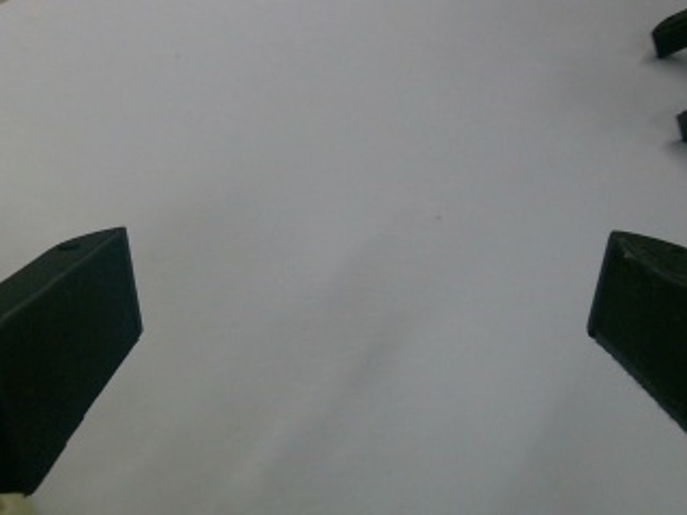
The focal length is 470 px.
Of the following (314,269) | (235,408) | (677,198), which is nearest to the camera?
(235,408)

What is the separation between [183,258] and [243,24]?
0.184 meters

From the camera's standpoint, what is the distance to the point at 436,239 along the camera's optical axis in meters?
0.230

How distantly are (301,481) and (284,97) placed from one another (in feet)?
0.684

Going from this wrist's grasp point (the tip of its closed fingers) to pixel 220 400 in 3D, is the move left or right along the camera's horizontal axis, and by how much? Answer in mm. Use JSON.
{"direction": "left", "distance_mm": 58}

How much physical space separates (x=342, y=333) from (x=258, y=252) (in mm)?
57

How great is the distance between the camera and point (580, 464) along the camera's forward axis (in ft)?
0.594

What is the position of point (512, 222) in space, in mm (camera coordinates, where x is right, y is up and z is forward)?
(85, 18, 236)

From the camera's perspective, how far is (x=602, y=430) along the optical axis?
0.188 m

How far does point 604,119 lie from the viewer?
0.278 meters

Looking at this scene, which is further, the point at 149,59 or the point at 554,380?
the point at 149,59

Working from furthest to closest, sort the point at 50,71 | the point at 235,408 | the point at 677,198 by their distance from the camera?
the point at 50,71 > the point at 677,198 > the point at 235,408

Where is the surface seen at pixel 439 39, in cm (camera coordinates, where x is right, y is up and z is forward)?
(6.3, 14.5, 30.9)

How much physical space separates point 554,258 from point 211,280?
0.164 metres

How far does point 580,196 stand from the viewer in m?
0.247

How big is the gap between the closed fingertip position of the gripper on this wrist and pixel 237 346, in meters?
0.108

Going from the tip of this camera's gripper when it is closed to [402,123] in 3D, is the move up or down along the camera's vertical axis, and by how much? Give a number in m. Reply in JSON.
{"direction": "up", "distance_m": 0.079}

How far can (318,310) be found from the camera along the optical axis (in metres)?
0.209

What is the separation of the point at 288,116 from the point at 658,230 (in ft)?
0.676

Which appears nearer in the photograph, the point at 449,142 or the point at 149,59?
the point at 449,142

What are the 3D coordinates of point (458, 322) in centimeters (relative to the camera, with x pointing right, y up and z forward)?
(5.1, -2.9, 20.9)

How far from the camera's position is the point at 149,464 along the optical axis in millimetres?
174

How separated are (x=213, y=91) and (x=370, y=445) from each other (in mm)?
218

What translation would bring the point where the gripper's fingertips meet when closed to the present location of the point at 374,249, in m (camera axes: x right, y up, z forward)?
(0.007, 0.006, 0.114)

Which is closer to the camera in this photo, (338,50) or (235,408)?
(235,408)

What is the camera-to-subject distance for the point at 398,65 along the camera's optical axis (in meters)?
0.295

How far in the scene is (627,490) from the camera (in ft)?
0.580
